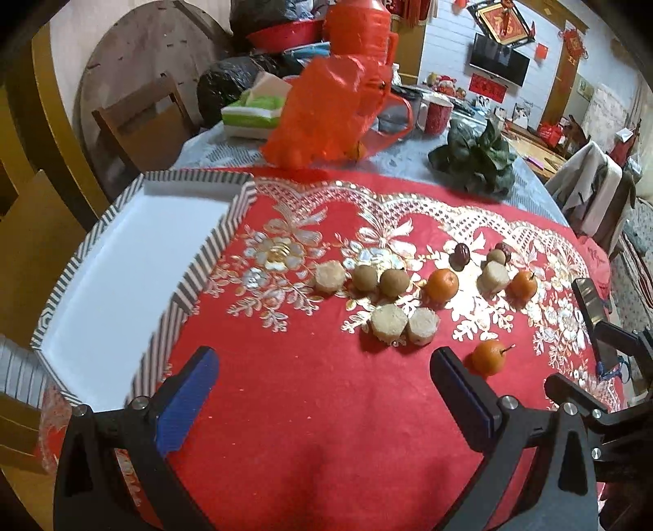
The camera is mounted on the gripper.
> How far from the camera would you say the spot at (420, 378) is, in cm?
18.8 centimetres or so.
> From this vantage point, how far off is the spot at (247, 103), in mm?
Close to 383 millimetres.
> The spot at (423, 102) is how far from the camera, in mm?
I'd estimate 413 millimetres.
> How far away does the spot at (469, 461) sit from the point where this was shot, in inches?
Its depth is about 5.6 inches.
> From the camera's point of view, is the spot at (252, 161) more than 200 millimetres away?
Yes.
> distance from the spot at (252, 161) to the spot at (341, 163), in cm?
I get 14.9 centimetres.
